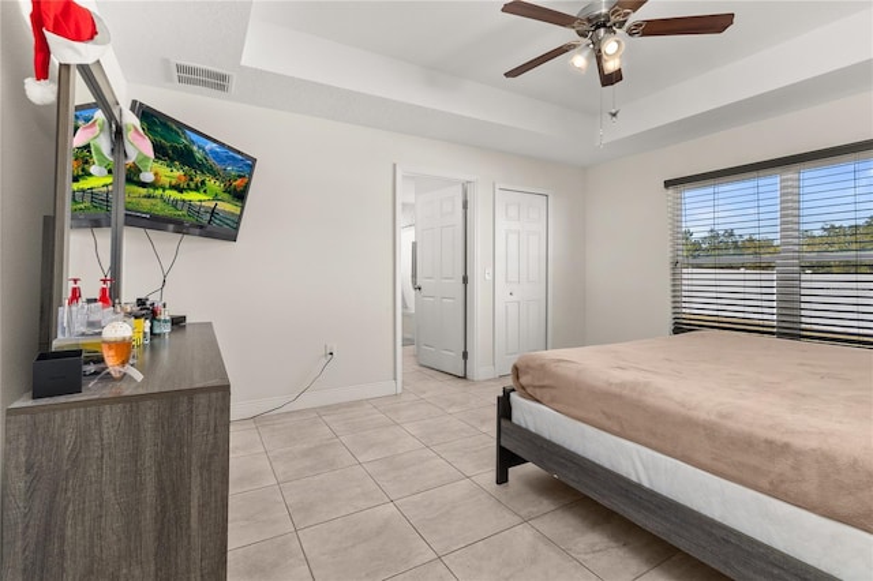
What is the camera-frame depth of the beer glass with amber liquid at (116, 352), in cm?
110.9
